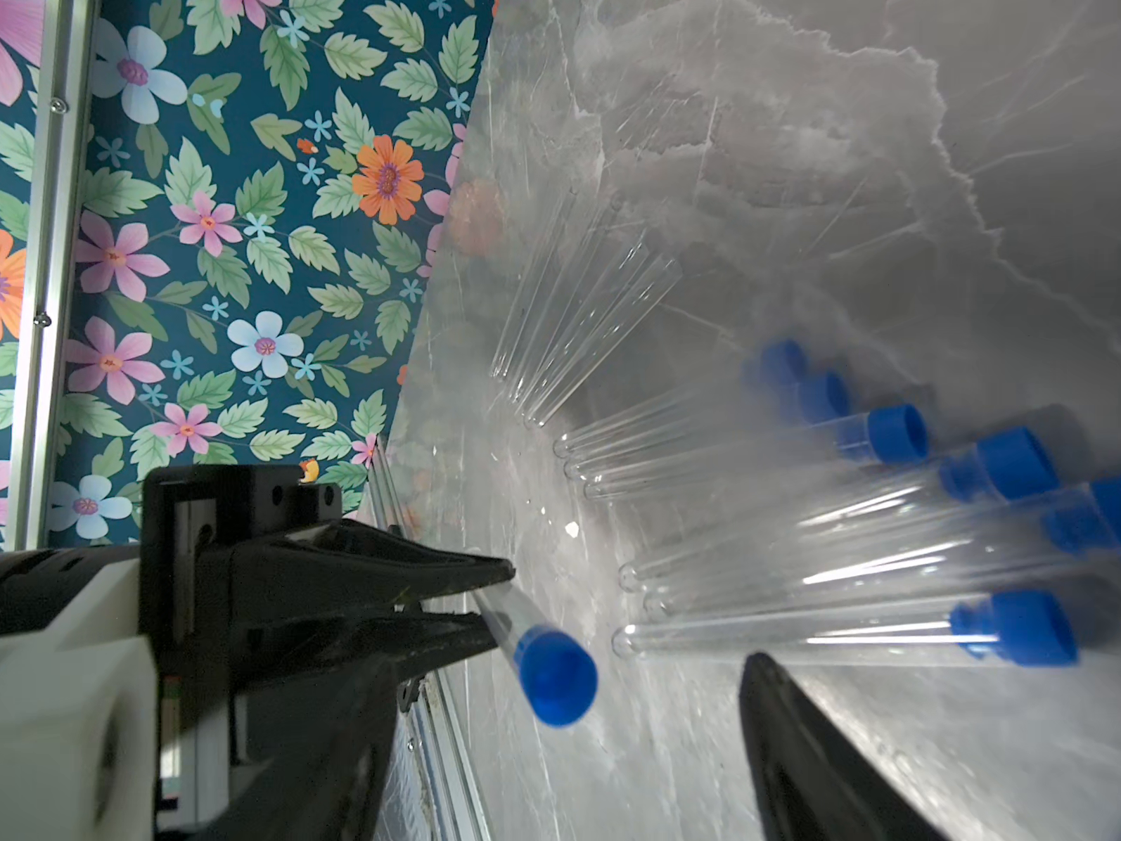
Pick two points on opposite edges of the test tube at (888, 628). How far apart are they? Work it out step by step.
Real size ~ 15.4 cm
Edges: (620, 628), (1070, 628)
Size in pixels = 1070 - 620 = 450 px
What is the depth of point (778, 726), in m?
0.08
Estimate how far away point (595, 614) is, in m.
0.25
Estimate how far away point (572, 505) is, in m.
0.28
